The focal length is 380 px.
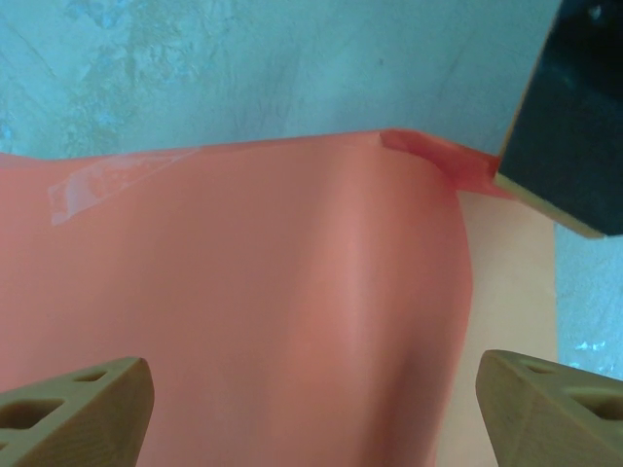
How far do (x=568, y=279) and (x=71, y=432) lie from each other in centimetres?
17.7

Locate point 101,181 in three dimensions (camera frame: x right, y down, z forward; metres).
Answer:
(-0.085, -0.020, 0.155)

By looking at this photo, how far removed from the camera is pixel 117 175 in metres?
0.15

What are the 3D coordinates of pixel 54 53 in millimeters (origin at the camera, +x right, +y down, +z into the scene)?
(-187, -132, 278)

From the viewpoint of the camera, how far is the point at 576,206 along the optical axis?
10.3 centimetres

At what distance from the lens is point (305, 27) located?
0.21 meters

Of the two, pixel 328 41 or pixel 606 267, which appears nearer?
pixel 606 267

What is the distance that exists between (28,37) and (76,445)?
339mm

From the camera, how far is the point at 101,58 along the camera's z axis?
0.26 meters

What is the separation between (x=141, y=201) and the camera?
0.15m

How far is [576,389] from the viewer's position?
0.231 feet

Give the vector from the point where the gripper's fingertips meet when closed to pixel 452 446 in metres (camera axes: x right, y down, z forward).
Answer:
(0.062, 0.060, 0.070)

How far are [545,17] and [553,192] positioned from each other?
0.390 ft

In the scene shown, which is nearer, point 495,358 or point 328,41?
point 495,358

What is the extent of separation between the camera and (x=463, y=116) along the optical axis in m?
0.18

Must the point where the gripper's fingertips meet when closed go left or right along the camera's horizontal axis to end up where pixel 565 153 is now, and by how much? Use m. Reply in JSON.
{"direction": "right", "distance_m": 0.062}

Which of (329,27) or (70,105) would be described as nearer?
(329,27)

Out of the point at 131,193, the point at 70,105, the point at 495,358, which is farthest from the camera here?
the point at 70,105

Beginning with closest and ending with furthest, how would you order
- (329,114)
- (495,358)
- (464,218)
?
(495,358)
(464,218)
(329,114)

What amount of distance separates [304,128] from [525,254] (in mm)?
124

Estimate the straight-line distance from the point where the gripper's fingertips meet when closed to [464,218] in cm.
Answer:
11.3

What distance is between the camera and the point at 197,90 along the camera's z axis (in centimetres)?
23.1

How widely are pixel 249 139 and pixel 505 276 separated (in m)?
0.15

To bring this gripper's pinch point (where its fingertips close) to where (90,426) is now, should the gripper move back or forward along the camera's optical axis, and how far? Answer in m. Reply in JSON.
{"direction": "back", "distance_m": 0.023}

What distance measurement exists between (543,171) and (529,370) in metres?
0.05

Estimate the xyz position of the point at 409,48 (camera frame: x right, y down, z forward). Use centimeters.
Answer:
(5.2, -9.3, 19.1)

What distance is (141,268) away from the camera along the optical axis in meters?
0.15
